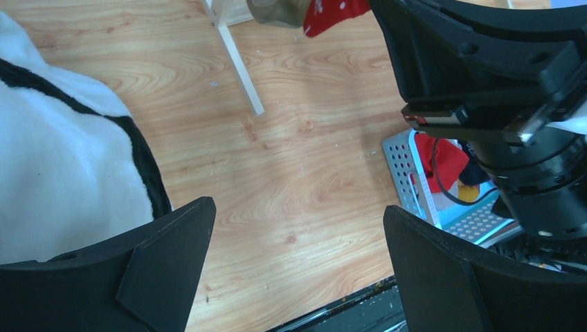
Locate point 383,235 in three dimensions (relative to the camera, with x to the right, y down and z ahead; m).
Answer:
(0.142, 0.112, 0.504)

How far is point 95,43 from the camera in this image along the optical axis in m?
0.36

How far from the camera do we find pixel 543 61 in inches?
5.39

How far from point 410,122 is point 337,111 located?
27.2 centimetres

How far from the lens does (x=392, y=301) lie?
1.658 ft

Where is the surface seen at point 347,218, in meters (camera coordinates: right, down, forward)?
(0.079, 0.079, 0.479)

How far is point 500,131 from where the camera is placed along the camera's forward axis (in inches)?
6.11

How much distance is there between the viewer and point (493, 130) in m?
0.16

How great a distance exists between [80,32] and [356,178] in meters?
0.42

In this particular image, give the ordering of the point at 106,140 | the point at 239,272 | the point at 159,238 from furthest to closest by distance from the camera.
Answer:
the point at 239,272
the point at 106,140
the point at 159,238

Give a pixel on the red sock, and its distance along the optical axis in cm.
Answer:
(328, 14), 24.0 cm

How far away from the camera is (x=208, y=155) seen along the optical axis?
1.323 ft

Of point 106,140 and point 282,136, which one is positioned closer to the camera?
point 106,140

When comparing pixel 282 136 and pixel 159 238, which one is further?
pixel 282 136

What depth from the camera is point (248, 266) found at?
0.42m

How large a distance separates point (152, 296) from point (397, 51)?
203mm

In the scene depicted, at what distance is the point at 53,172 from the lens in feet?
0.38

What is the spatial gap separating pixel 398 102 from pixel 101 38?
0.45 m
